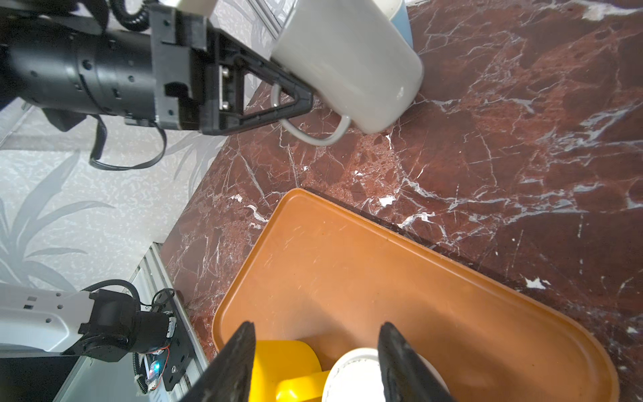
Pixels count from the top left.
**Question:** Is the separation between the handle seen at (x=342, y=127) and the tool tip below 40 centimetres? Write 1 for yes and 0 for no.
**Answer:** 1

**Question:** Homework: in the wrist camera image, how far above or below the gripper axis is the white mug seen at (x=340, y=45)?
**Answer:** up 10.9 centimetres

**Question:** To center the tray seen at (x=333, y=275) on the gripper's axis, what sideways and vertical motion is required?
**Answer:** right 3.0 centimetres and down 12.7 centimetres

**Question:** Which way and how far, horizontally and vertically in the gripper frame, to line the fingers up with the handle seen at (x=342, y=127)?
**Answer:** right 3.1 centimetres and up 5.0 centimetres

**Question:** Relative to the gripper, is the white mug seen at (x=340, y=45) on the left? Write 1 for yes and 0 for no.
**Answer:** 0

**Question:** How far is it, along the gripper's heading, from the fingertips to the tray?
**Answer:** about 16.4 centimetres

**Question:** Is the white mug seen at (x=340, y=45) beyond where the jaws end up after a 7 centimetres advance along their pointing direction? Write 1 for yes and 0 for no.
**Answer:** 1

